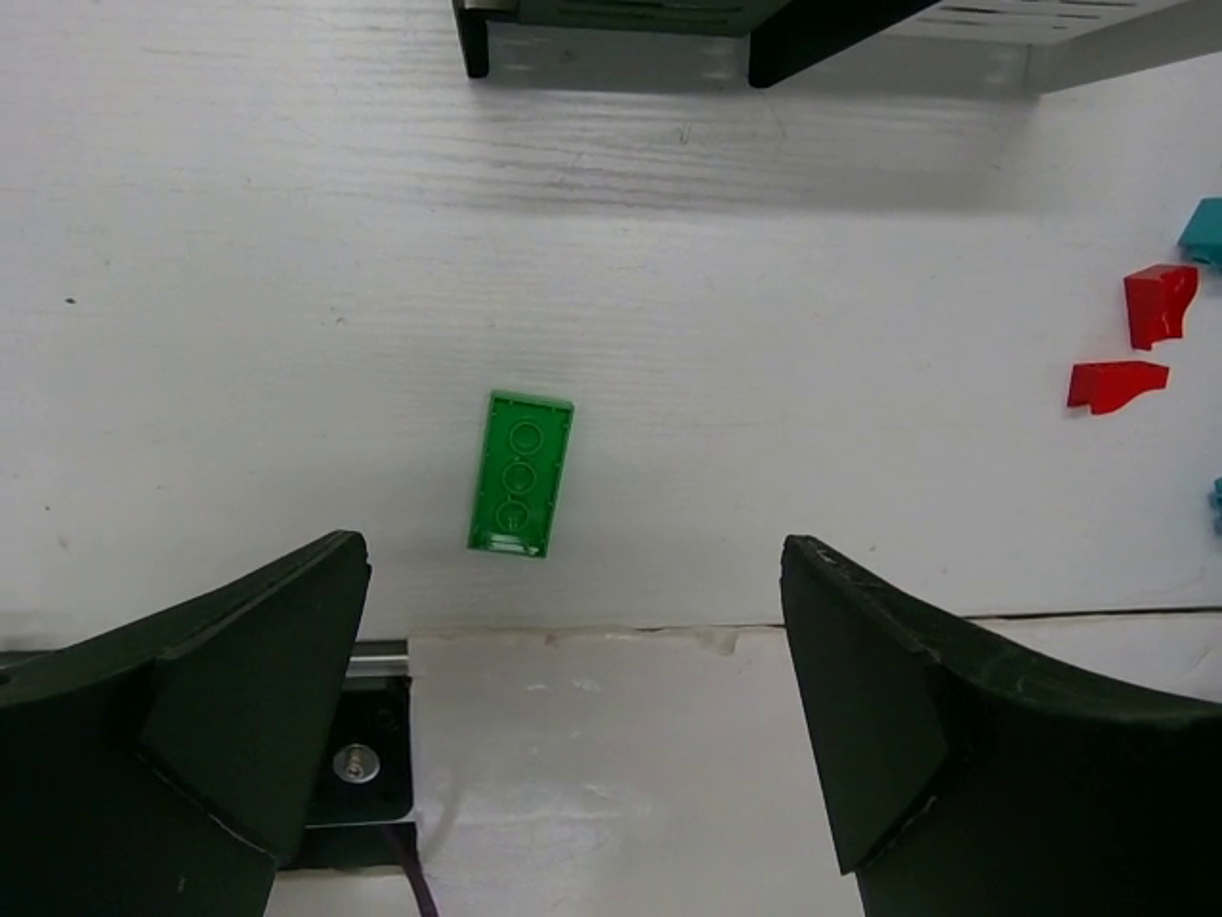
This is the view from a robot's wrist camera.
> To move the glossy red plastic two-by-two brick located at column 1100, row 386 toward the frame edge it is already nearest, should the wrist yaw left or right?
Left
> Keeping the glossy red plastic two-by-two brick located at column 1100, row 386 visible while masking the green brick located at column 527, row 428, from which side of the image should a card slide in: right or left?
Left
